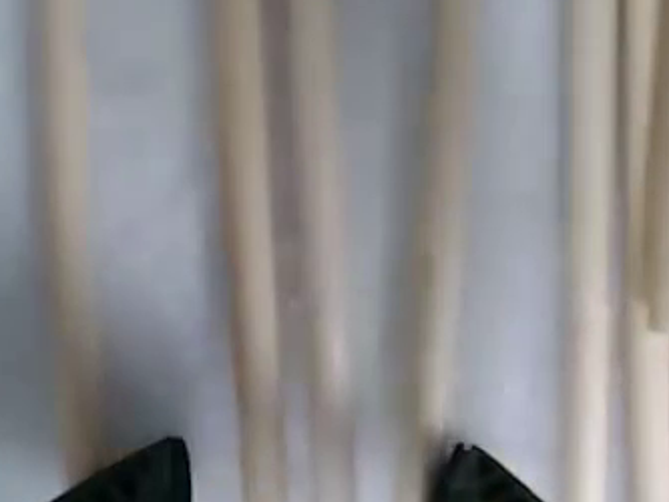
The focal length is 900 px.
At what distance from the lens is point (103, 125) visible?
0.376 ft

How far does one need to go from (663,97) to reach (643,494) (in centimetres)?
5.5

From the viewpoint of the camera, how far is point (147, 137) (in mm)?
116

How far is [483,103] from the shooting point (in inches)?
4.79

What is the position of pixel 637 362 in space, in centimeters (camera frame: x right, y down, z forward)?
(4.1, 1.6, 13.0)

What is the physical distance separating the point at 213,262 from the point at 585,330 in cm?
5.2

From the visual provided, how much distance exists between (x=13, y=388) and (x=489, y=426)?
0.217 ft

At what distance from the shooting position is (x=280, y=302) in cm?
12.1

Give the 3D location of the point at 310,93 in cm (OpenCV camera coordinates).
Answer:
(-0.3, -2.0, 11.8)

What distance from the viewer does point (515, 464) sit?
130 millimetres

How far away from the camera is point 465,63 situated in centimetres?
12.1

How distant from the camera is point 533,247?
0.413ft

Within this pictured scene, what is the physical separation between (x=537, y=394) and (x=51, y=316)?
0.223 feet

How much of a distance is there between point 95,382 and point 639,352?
75 millimetres

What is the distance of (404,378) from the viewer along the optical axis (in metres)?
0.13

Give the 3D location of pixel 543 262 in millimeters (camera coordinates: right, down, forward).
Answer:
(28, 2, 126)

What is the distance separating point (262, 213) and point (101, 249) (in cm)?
2.2

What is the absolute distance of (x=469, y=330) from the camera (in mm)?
126
